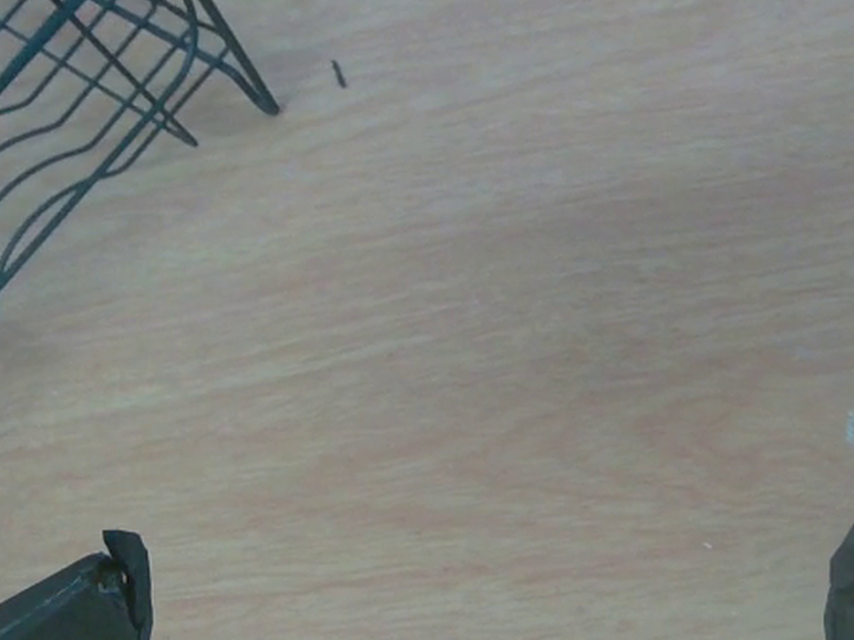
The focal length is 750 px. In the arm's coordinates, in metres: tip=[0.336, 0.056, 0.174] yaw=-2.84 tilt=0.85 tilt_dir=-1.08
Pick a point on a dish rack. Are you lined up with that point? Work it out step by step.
Dish rack: at (27, 135)
Going straight down, the gripper lands at: (589, 614)
Offset right in the image ~ -0.268 m
Offset up in the image ~ 0.223 m
Image right, in the arm's axes = (cos(yaw), sin(yaw)) = (cos(-2.84), sin(-2.84)) = (-0.955, -0.297)
Image up, in the arm's axes = (-sin(yaw), cos(yaw)) = (0.297, -0.955)
Move = offset right * image right + offset up * image up = -0.268 * (-0.955, -0.297) + 0.223 * (0.297, -0.955) = (0.322, -0.133) m
Target = tip + move = (0.336, 0.056) + (0.322, -0.133) = (0.658, -0.077) m
Distance to move = sqrt(0.322**2 + (-0.133)**2) = 0.348 m
Lined up (within 0.02 m)? 0.348 >= 0.02, so no
